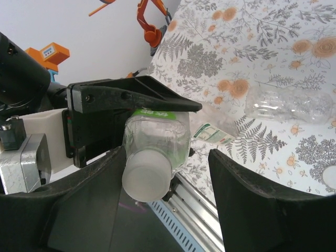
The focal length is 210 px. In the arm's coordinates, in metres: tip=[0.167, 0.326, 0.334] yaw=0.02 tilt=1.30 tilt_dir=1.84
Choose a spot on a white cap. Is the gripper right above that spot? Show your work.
White cap: pixel (148, 180)
Spot straight below the gripper: (166, 151)
Offset right in the picture ≈ -0.002 m
Offset up in the picture ≈ -0.021 m
Picture right, in the arm's axes = (cos(yaw), sin(yaw)) = (cos(0.02), sin(0.02)) = (1.000, 0.020)
Picture up, in the arm's axes = (-sin(yaw), cos(yaw)) = (-0.020, 1.000)
Move = offset right * picture right + offset up * picture up = -0.002 * (1.000, 0.020) + (-0.021) * (-0.020, 1.000) = (-0.002, -0.021) m
Goal = tip + move = (0.167, 0.326) + (-0.002, -0.021) = (0.165, 0.305) m
Distance to move = sqrt((-0.002)^2 + (-0.021)^2) = 0.021 m
Lined up (within 0.02 m)? 0.021 >= 0.02, so no
